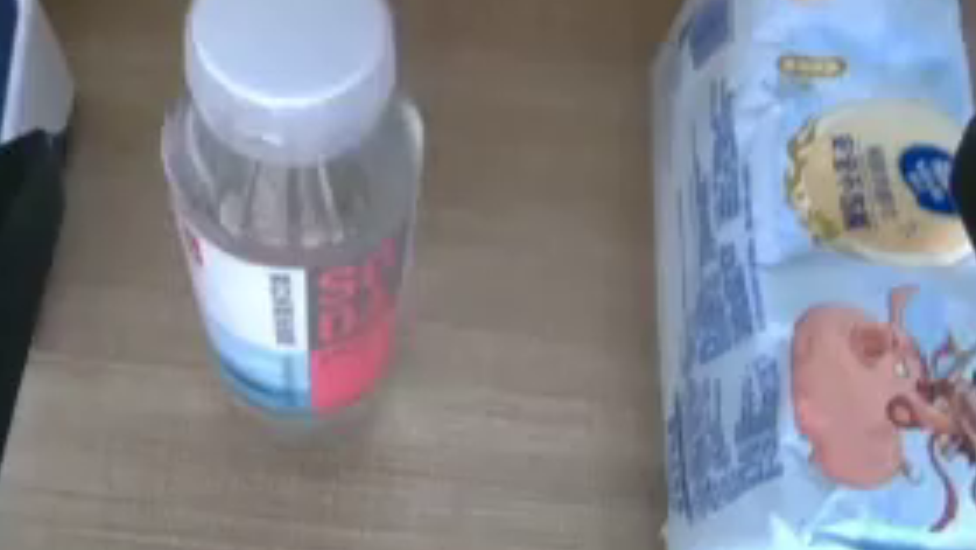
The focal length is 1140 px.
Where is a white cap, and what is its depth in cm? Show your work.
Position in the image: (288, 33)
Endpoints: (187, 52), (393, 52)
Apparent size = 393 - 187 = 206 px
Real size ≈ 3.9 cm
Depth = focal length · real size / apparent size = 1140 · 3.9 / 206 = 21.6 cm
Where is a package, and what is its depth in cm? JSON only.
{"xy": [855, 467], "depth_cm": 28.4}
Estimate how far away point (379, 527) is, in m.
0.37
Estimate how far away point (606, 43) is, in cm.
46.4
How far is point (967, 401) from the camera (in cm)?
29.4
